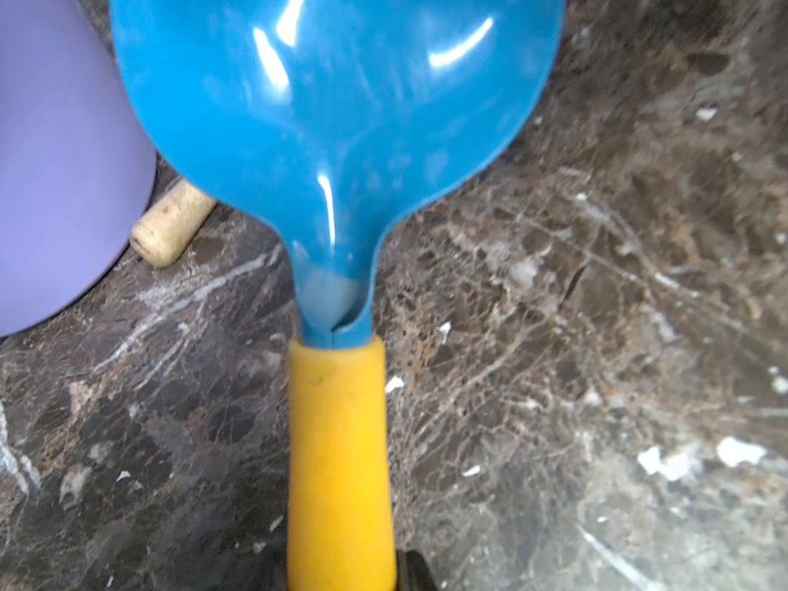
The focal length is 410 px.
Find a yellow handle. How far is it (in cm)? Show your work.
Pixel: (343, 562)
Opposite edges: (288, 526), (391, 524)
Size in pixels = sqrt((391 - 288)^2 + (526 - 524)^2) = 103 px
True size: about 1.9 cm
Depth = focal length * true size / size in pixels = 410 * 1.9 / 103 = 7.6 cm
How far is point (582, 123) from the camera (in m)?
0.189
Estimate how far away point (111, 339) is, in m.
0.191
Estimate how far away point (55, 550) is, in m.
0.160
